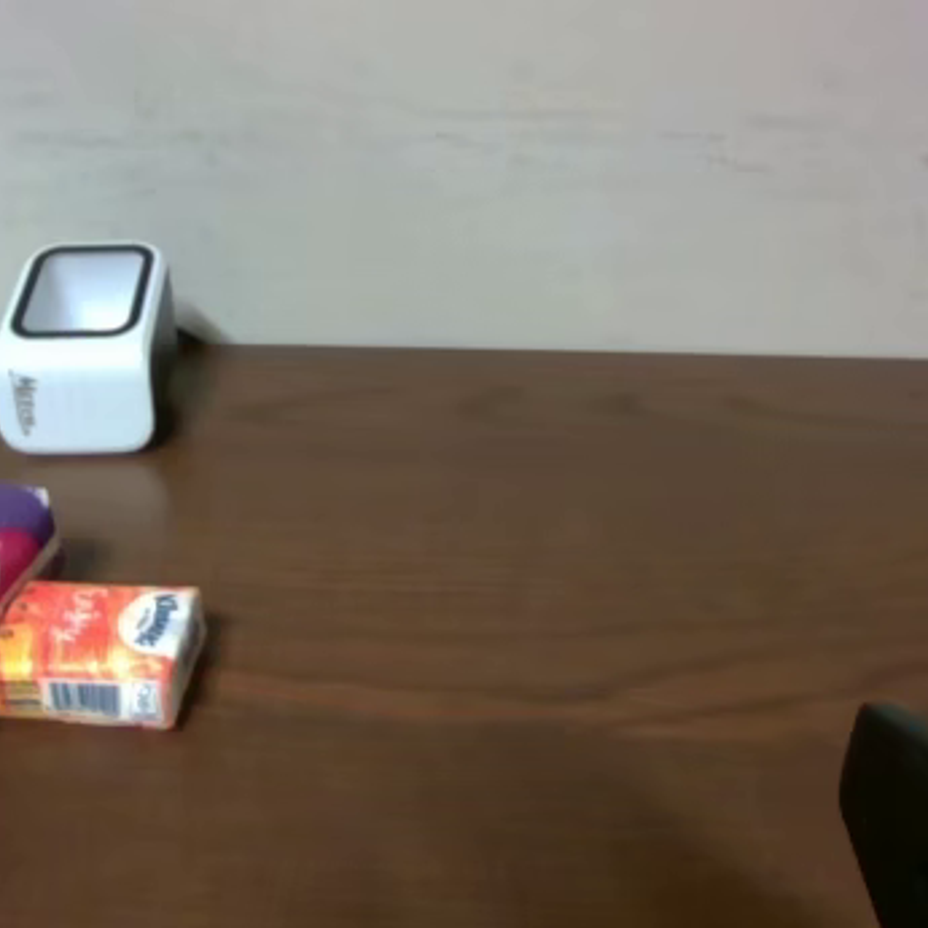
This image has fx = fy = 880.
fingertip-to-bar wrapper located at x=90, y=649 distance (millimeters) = 236
